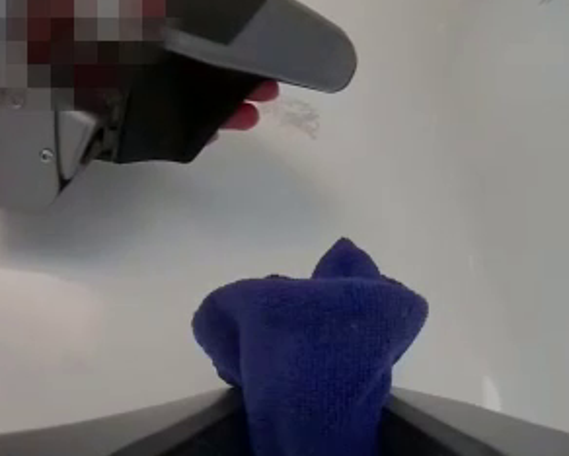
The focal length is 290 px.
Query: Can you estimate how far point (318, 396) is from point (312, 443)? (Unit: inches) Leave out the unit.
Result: 0.7
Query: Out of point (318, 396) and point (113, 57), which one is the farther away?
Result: point (113, 57)
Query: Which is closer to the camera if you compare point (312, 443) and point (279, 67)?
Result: point (312, 443)
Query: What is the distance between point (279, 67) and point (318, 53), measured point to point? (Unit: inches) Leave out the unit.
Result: 0.7
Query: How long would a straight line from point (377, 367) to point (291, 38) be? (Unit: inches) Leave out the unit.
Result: 4.3
